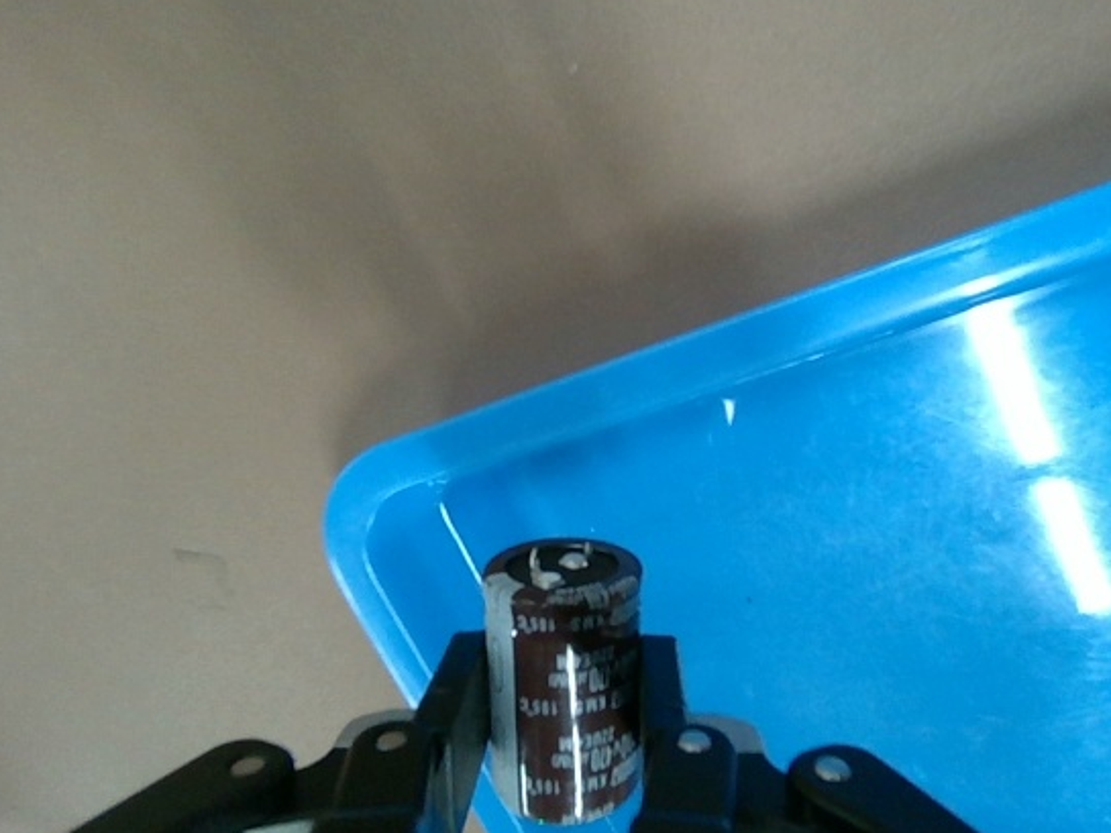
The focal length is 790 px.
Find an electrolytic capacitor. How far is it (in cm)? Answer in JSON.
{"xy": [561, 681], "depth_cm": 13.7}
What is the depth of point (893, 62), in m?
0.178
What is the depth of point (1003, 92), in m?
0.176
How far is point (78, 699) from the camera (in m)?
0.315
